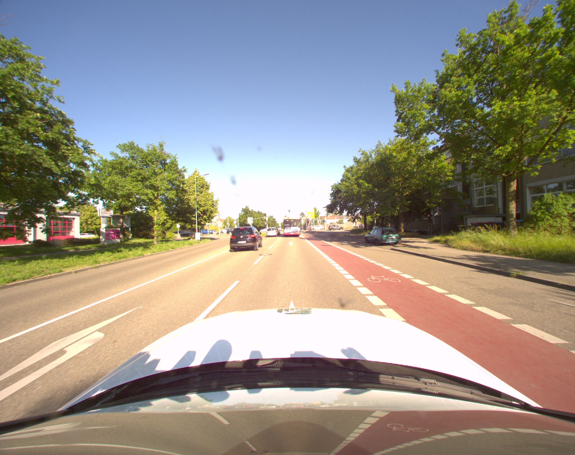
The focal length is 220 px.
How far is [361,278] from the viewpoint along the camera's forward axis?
6376mm

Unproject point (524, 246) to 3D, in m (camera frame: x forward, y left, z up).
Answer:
(9.51, -10.30, -0.90)

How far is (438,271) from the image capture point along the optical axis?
7252 millimetres

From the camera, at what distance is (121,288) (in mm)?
6149

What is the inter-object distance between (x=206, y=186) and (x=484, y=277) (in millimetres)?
29686

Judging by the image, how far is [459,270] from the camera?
24.2ft

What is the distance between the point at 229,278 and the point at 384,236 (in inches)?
517

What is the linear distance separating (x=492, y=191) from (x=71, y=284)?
33974mm

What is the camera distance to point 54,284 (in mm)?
7299

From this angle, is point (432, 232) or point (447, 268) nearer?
point (447, 268)

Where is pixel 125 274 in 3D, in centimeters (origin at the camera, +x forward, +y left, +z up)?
(826, 637, -183)

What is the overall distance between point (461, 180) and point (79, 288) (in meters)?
27.8

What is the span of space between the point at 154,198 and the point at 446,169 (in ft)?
91.7

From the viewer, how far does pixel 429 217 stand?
89.5ft

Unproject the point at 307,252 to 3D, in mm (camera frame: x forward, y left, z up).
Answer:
(12997, -940, -1556)

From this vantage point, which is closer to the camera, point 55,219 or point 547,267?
point 547,267

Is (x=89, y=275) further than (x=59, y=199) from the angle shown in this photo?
No

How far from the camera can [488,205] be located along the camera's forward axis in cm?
2203

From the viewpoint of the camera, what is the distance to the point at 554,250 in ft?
26.6

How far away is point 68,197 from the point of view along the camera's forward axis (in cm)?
1080

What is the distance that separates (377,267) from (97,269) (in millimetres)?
12301

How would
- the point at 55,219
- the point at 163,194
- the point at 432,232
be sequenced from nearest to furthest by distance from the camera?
1. the point at 55,219
2. the point at 163,194
3. the point at 432,232

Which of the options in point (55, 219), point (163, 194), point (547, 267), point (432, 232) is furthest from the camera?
point (432, 232)
